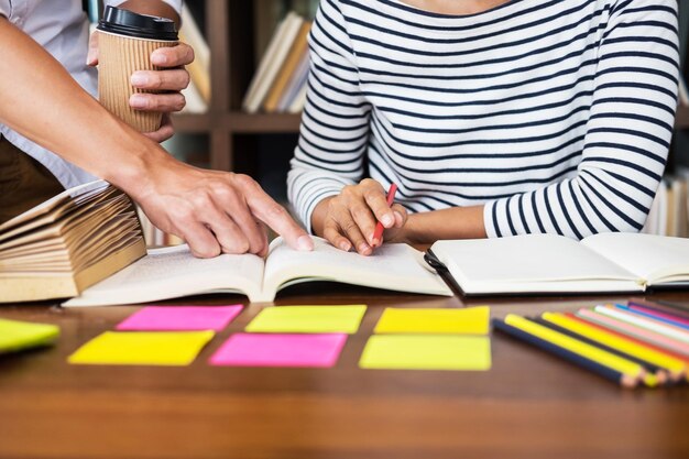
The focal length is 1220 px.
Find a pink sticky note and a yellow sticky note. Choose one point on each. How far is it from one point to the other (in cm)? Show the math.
Pink sticky note: at (280, 350), depth ≈ 74.2 cm
Yellow sticky note: at (142, 348), depth ≈ 75.1 cm
Difference in the image plane ≈ 8.5 cm
Depth difference = 75.1 − 74.2 = 0.9 cm
Straight-line distance = √(difference in the image plane² + depth difference²) = √(8.5² + 0.9²) = 8.5 cm
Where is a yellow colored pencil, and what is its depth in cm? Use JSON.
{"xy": [621, 345], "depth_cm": 71.4}
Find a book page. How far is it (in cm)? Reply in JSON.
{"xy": [531, 265], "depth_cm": 92.9}
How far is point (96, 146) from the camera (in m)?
0.980
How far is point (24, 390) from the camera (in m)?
0.682
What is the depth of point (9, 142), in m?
1.168
